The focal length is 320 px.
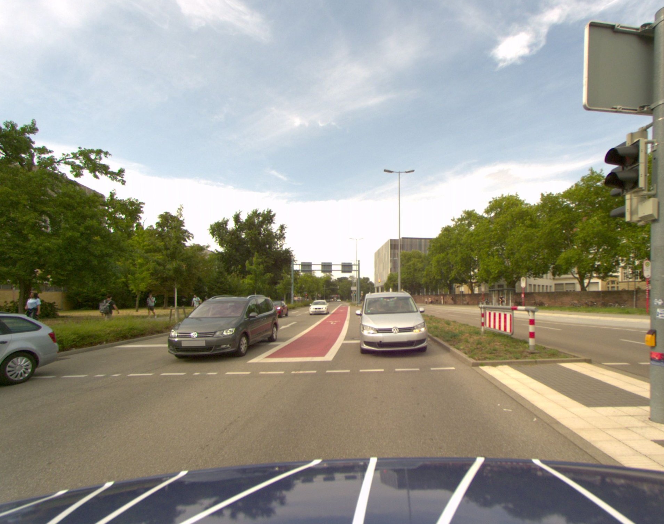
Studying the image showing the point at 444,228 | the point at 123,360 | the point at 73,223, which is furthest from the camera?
the point at 444,228

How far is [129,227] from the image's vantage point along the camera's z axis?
2245 centimetres

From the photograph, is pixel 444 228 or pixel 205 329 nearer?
pixel 205 329

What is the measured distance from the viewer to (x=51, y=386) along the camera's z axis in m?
7.15

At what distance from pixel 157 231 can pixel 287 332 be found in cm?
2924

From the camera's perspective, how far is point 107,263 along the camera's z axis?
20278 mm

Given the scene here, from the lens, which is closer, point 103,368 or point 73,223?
point 103,368

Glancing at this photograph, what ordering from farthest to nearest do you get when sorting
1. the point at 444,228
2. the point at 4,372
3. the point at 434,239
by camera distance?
the point at 444,228 → the point at 434,239 → the point at 4,372

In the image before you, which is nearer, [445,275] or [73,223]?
[73,223]

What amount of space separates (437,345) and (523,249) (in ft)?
119

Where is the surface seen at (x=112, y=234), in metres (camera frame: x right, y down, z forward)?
(-12.52, -1.42, 20.72)

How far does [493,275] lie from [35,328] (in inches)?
1875

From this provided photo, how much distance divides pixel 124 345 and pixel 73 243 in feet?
31.8

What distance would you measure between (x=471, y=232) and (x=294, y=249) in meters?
32.7

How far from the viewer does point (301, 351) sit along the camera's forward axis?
9892mm

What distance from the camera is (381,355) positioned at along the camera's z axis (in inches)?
290

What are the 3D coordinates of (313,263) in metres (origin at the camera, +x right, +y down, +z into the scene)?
(-2.61, 0.35, 52.93)

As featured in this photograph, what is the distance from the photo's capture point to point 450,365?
6.97 metres

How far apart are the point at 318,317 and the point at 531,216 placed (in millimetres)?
37658

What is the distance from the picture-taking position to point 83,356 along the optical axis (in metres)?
10.9

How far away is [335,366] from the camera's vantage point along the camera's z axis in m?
7.48

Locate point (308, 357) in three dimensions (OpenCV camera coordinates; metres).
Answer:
(-0.60, 2.70, 8.82)

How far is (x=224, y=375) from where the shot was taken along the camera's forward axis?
23.7ft
